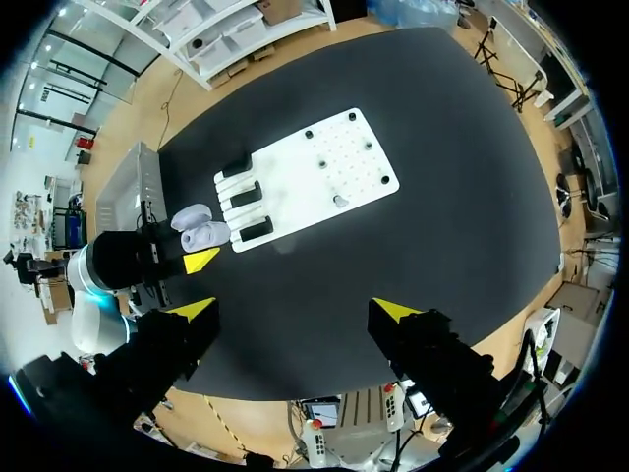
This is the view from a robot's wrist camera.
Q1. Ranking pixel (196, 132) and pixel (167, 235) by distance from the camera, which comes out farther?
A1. pixel (196, 132)

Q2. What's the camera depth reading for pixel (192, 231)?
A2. 18.5 cm

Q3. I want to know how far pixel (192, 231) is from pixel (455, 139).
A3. 41.3 cm

